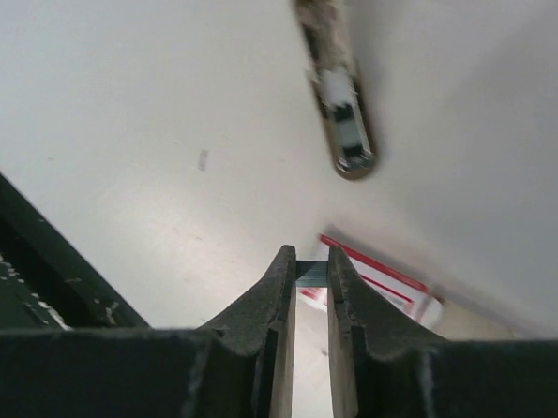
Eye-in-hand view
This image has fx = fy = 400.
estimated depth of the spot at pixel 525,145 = 21 centimeters
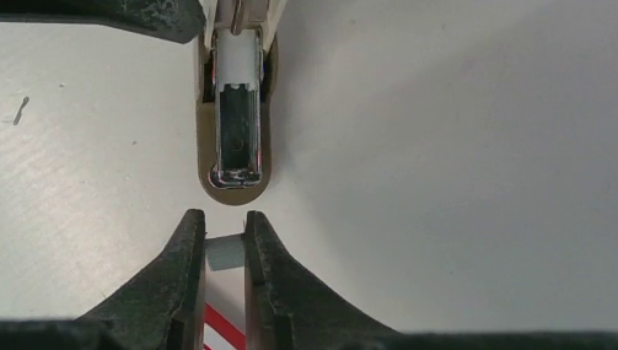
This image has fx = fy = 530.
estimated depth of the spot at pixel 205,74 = 18 centimeters
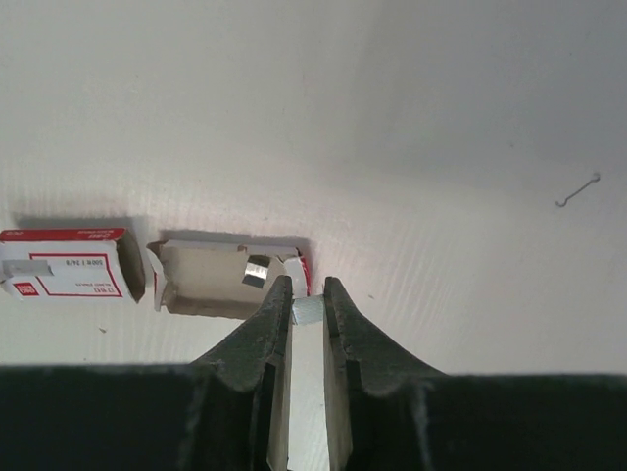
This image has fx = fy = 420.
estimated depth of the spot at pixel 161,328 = 24 centimeters
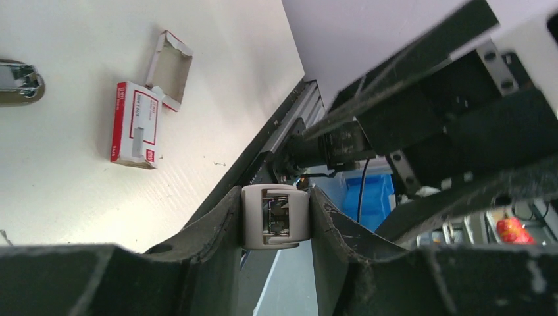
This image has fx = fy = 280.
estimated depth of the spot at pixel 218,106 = 37 centimeters
